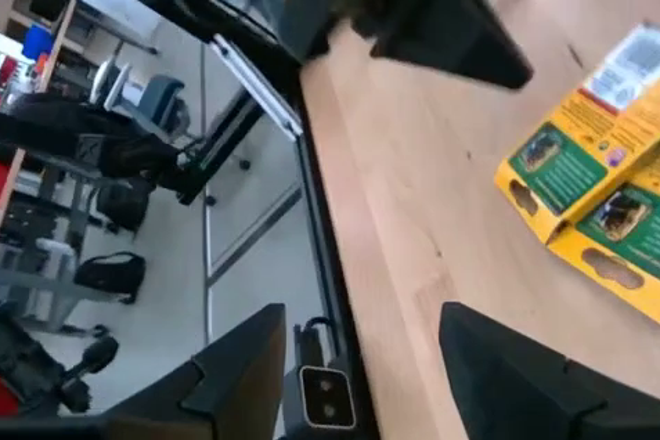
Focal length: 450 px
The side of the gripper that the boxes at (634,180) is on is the right.
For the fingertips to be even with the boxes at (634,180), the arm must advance 0.13 m.
